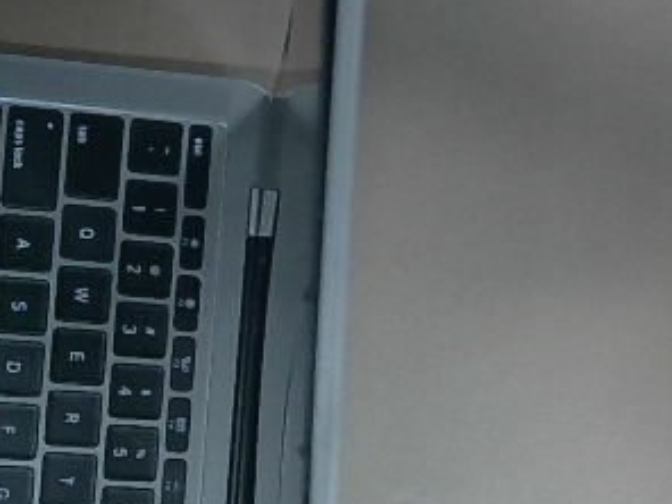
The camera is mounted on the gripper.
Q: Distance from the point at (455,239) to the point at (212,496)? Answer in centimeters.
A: 12.2 centimeters
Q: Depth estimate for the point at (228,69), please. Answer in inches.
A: 13.8 inches
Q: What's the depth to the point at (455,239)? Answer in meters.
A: 0.374 meters
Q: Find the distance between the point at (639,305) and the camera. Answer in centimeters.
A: 39.5 centimeters
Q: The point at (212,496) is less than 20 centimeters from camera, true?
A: nope
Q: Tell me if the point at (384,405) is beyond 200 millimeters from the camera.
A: yep
